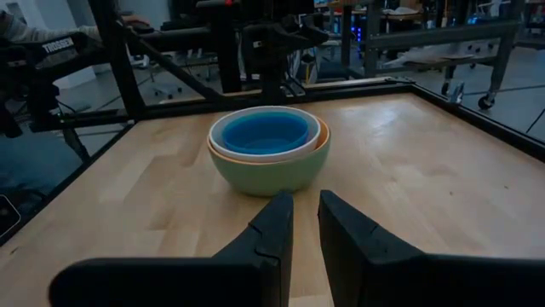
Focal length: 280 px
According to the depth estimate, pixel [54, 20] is 158.3 in from the camera.
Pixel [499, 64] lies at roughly 84.4 in from the camera.
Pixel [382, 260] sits 2.2 in from the camera.
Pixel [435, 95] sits 23.8 in from the camera.
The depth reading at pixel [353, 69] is 85.7 in.
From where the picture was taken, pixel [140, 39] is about 25.7 in away.
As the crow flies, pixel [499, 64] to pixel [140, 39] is 102.6 in.
